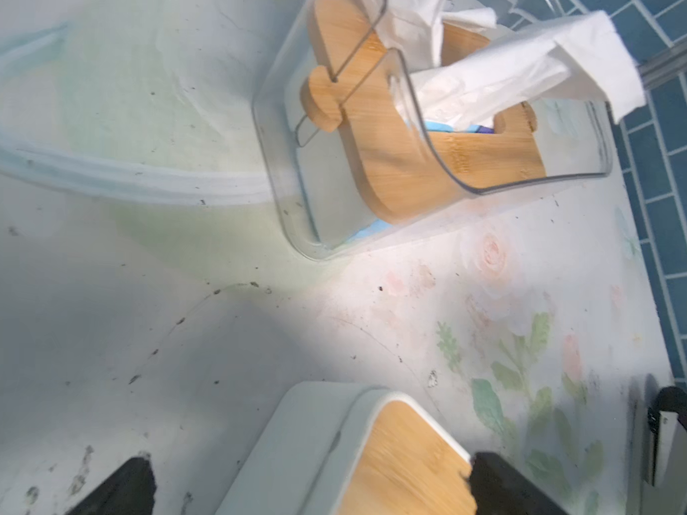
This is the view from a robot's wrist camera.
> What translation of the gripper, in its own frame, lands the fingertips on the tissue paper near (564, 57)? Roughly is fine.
right: 11 cm / up: 10 cm / forward: 10 cm
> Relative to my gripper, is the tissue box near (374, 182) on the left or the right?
right
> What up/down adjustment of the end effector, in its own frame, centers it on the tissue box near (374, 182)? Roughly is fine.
up: 5 cm
